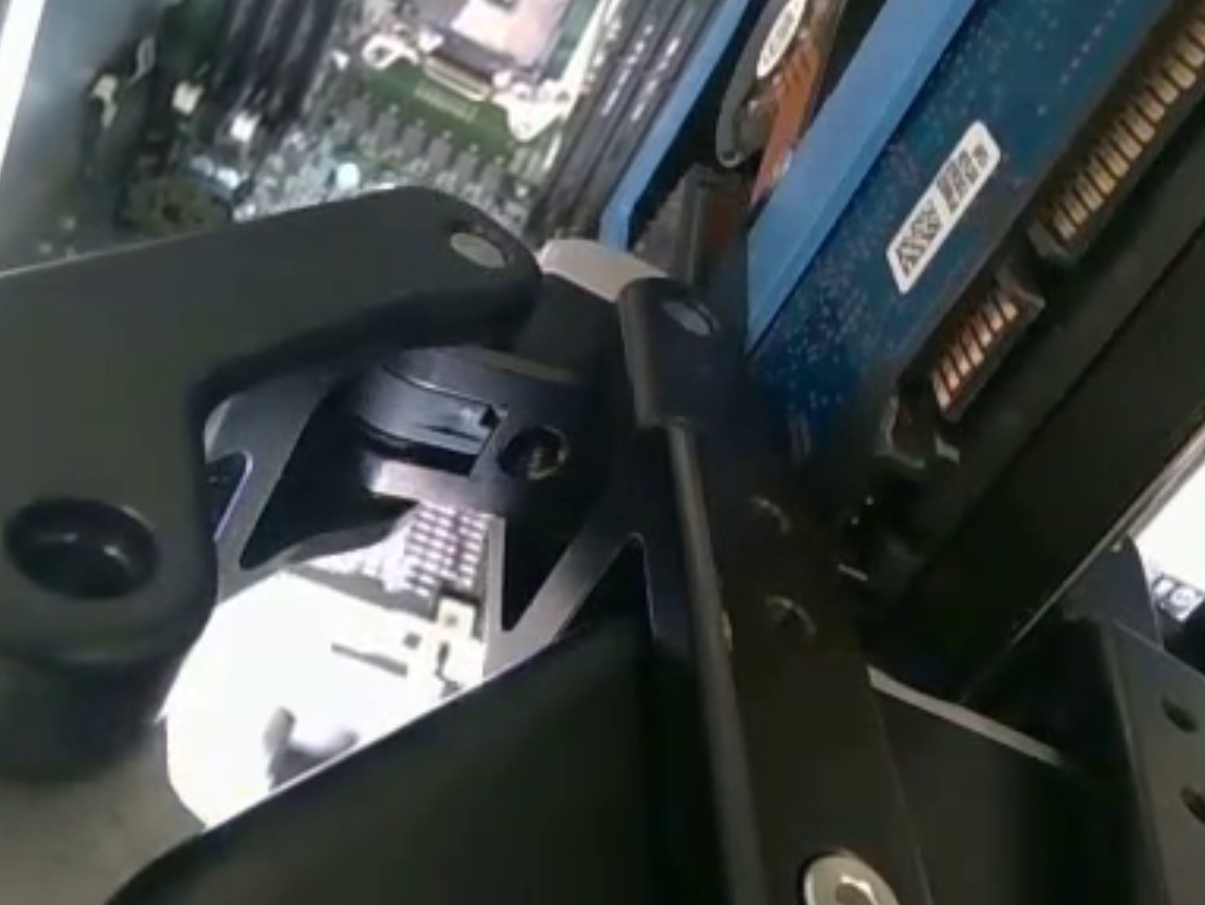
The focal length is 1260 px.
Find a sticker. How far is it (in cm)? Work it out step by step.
Position in the image: (969, 162)
Endpoints: (893, 275), (991, 135)
Size in the image = √((991 − 893)² + (275 − 135)²) = 171 px
Real size ≈ 1.5 cm
Distance = focal length × real size ÷ size in the image = 1260 × 1.5 ÷ 171 = 11.1 cm
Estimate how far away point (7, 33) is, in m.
0.304
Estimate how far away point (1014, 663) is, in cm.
10.9
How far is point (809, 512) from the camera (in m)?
0.095
